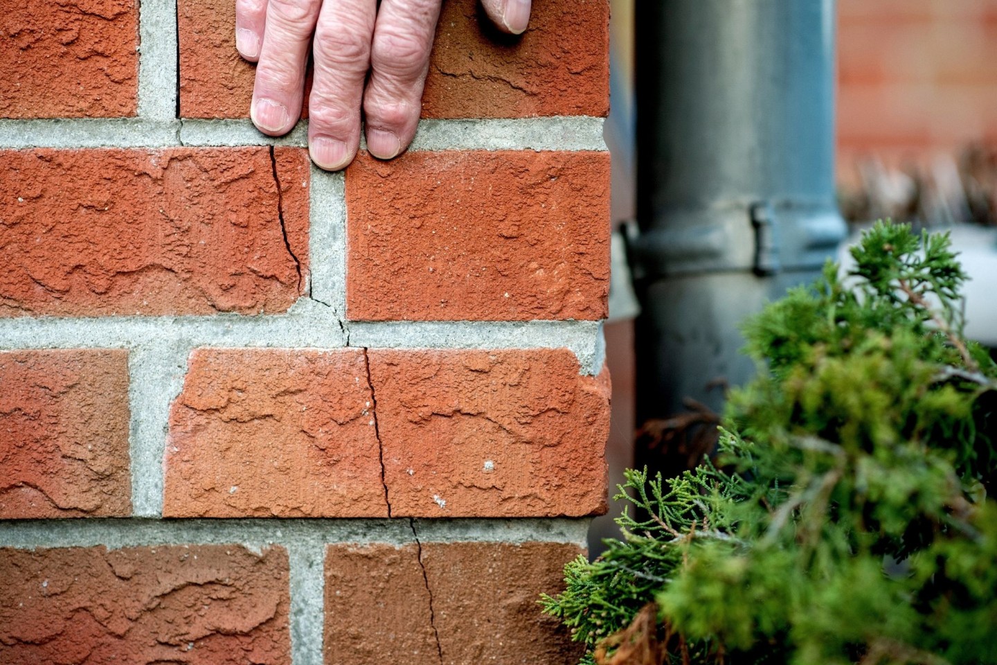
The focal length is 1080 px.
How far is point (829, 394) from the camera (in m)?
0.316
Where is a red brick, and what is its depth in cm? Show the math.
Pixel: (478, 236)
Edges: (348, 240), (607, 233)
Span in the image = √((607 − 348)² + (240 − 233)²) = 259 px
True span ≈ 10.2 cm
Depth = focal length × true span ÷ span in the image = 1080 × 10.2 ÷ 259 = 42.5 cm
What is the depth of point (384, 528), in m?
0.432
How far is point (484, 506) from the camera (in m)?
0.429
